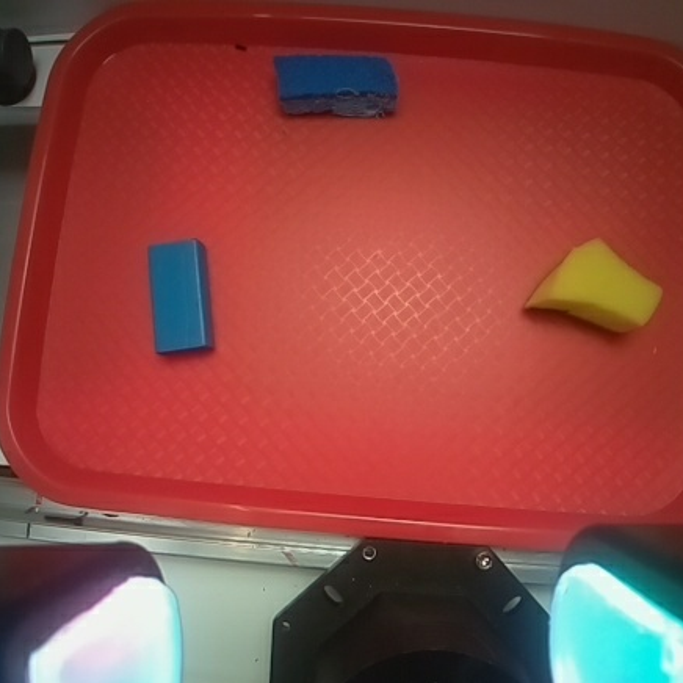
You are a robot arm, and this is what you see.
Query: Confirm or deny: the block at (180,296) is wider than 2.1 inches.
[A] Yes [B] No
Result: [B] No
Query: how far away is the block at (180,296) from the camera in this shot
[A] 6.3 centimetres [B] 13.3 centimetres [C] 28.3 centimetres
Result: [C] 28.3 centimetres
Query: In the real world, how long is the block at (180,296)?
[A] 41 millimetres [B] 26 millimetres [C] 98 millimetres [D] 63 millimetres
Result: [D] 63 millimetres
